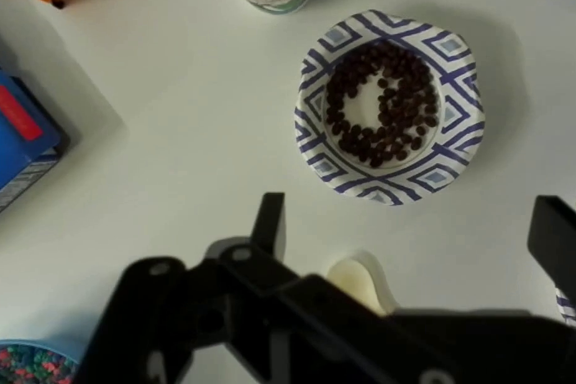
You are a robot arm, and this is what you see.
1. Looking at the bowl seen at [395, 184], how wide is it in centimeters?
14.3cm
